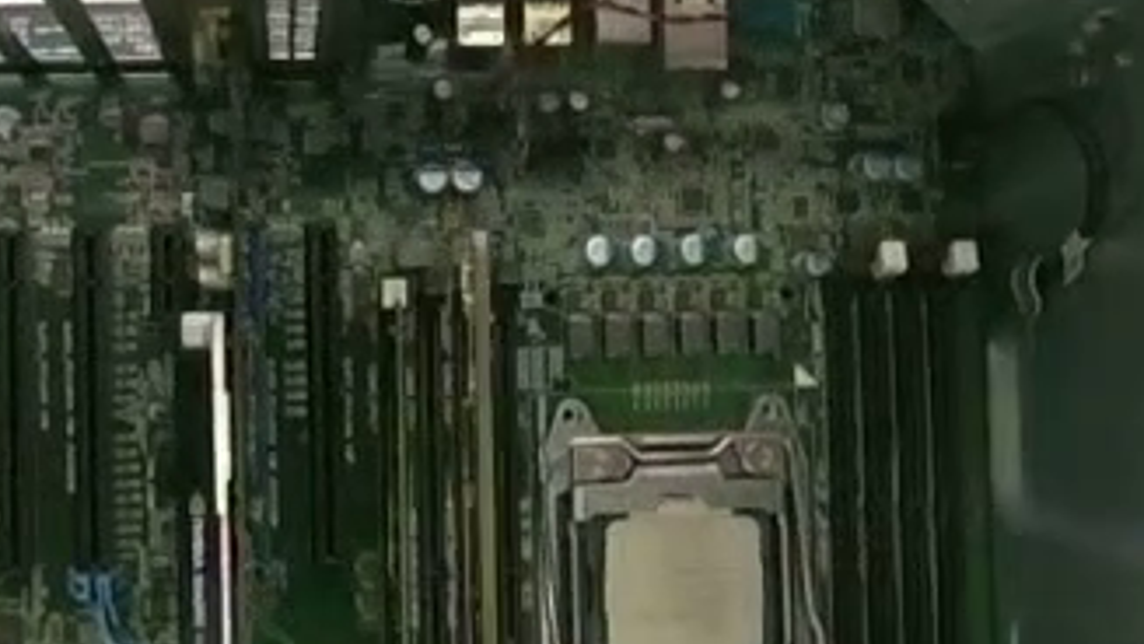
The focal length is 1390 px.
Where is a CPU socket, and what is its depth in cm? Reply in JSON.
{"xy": [680, 631], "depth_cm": 37.2}
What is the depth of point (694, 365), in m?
0.383
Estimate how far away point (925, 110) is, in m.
0.392
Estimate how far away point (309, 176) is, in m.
0.377
